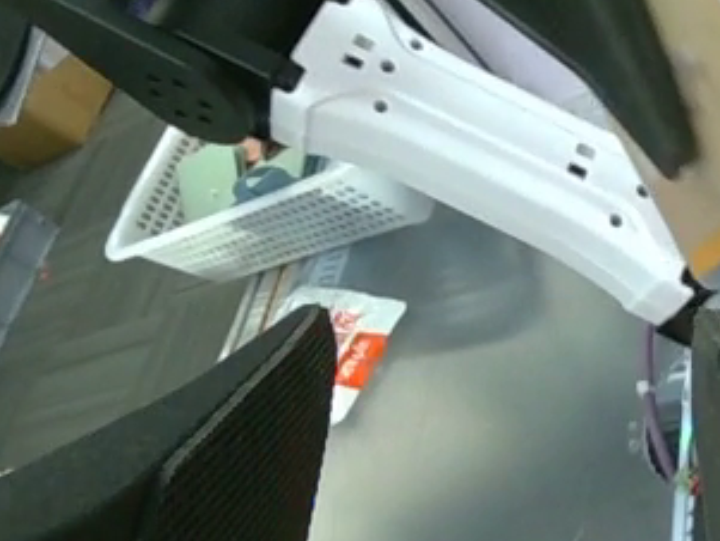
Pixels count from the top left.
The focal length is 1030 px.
<question>So how far is the spot at pixel column 111, row 338 from the spot at pixel column 493, row 104 (m)? Number only.</question>
<answer>2.711</answer>
<question>Guess how far the spot at pixel column 56, row 415 is from the lens. Measure in m. Number only.</question>
<answer>2.995</answer>
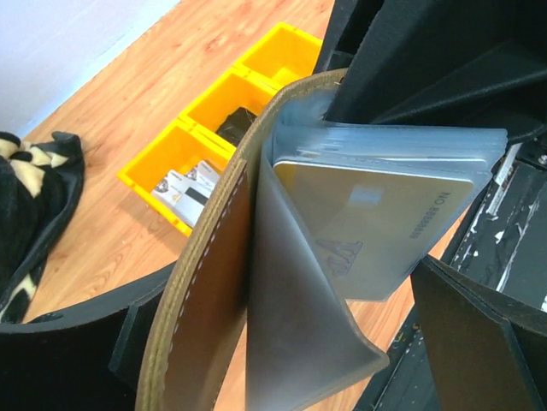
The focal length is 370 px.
<question>So how far is the spot at pixel column 422, row 229 from the spot at pixel column 128, row 104 (m)? Number only.</question>
<answer>0.689</answer>
<question>Guess how far the spot at pixel column 530, row 348 is from the lens. Measure in m. Number only.</question>
<answer>0.064</answer>
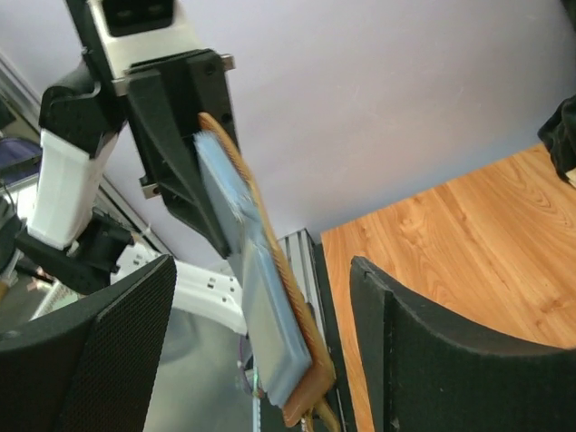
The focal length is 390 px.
<question>So how far is the spot at pixel column 389, row 380 from the spot at pixel column 434, row 369 (m)? Number only.</question>
<answer>0.030</answer>
<question>Guess how far the spot at pixel column 389, row 380 is from the lens. Measure in m. Number only.</question>
<answer>0.097</answer>
